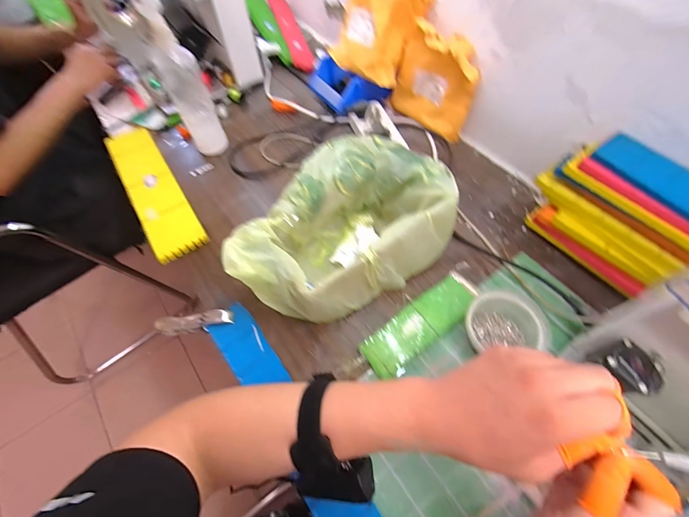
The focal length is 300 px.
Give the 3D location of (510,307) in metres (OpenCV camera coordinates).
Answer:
(0.227, 0.067, 0.417)

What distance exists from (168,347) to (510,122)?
1.204 meters

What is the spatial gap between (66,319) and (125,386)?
44.1cm

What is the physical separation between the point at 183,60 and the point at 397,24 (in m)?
0.389

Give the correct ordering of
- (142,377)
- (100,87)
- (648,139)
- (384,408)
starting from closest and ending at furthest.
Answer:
(384,408) → (648,139) → (100,87) → (142,377)

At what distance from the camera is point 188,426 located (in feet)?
0.842

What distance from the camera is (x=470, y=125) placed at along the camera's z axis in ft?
1.968

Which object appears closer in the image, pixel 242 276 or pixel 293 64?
pixel 242 276

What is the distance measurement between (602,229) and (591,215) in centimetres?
2.4

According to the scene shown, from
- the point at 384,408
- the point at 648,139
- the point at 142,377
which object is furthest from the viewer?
the point at 142,377

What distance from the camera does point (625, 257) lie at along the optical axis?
405 mm

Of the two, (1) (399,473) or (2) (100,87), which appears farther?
(2) (100,87)

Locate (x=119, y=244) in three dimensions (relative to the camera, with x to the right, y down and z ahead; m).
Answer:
(-0.611, -0.039, 0.825)

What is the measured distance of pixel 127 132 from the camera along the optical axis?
0.651 m

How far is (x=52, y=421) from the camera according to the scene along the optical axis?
1.012 metres

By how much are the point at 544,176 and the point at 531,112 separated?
13.4cm

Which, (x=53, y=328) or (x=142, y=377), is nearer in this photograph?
(x=142, y=377)

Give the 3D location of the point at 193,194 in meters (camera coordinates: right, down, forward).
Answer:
(-0.283, -0.120, 0.569)

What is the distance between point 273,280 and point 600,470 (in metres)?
0.345

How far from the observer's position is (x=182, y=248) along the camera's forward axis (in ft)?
1.628

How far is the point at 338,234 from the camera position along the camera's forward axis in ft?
1.614

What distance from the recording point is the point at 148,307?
3.919 feet

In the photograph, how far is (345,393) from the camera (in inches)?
10.38
